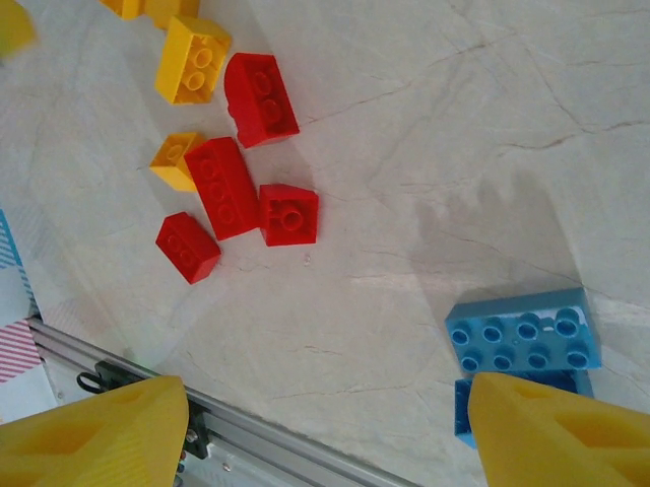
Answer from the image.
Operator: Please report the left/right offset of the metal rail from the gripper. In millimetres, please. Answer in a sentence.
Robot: To be in line with the metal rail, the fingertips should slide 11mm to the left.
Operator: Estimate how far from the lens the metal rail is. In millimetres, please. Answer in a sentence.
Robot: The metal rail appears at a camera distance of 344mm.
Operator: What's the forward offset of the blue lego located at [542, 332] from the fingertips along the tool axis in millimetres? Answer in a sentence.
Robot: For the fingertips to be even with the blue lego located at [542, 332], the arm must advance 79mm.
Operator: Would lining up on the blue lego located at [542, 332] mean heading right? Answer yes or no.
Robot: yes
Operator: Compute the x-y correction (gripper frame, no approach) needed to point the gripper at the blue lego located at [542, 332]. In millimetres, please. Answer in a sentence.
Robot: Aligning the claw with the blue lego located at [542, 332] in the tool frame takes 101mm to the right and 44mm down.
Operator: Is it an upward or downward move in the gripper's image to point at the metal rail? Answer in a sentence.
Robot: For the fingers to point right at the metal rail, the wrist-cam view says move down.
